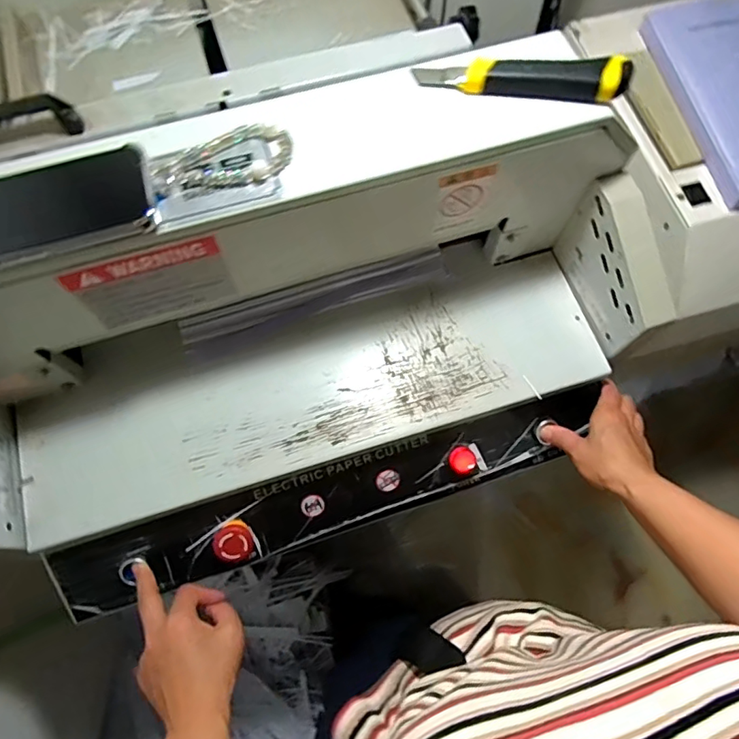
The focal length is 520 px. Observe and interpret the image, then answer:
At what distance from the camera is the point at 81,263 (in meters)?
0.38

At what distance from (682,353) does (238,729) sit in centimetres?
146.3

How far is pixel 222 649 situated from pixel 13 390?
0.31m

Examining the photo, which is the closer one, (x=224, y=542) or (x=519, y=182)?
(x=224, y=542)

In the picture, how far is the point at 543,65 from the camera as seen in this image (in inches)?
16.31

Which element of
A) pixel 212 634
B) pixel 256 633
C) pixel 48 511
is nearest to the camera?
pixel 212 634

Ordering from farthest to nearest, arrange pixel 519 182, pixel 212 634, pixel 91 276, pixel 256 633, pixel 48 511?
pixel 256 633, pixel 519 182, pixel 48 511, pixel 212 634, pixel 91 276

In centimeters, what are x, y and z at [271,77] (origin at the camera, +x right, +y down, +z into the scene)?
(-11.5, -34.3, 60.9)

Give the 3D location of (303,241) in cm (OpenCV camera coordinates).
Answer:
(-6.9, -13.5, 54.4)

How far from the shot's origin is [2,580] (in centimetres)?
69.6

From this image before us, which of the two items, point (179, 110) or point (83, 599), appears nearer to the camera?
point (83, 599)

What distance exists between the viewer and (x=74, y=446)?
1.719 ft

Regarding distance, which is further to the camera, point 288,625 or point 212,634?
point 288,625

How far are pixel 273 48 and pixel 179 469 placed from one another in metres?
0.58

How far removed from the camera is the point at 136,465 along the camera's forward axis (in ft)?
1.71

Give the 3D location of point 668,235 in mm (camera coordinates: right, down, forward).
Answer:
(363, -162, 629)

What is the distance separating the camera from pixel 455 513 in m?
1.37

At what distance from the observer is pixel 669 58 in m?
0.66

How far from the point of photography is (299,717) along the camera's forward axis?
101.5 centimetres

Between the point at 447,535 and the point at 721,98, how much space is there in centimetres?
107.6

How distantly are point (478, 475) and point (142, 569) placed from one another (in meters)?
0.36

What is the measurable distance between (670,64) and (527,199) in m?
0.29

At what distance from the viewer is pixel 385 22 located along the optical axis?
73.6 centimetres
